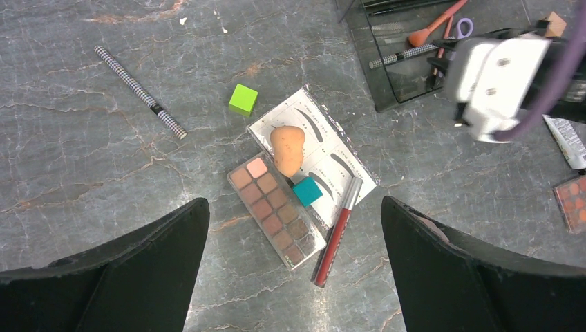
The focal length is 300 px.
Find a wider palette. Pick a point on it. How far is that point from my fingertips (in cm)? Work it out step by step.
Where the fingertips would meet: at (293, 204), depth: about 14.9 cm
Wider palette: at (257, 181), depth: about 33.5 cm
Ahead = object depth - fingertip depth = 33.5 - 14.9 = 18.6 cm
Right of the fingertips: about -4.3 cm
Down from the fingertips: about -0.2 cm
Straight-line distance = sqrt(ahead^2 + right^2 + down^2) = sqrt(18.6^2 + (-4.3)^2 + (-0.2)^2) = 19.1 cm
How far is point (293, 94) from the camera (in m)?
0.362
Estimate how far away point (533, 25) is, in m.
0.459
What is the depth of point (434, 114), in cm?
40.3
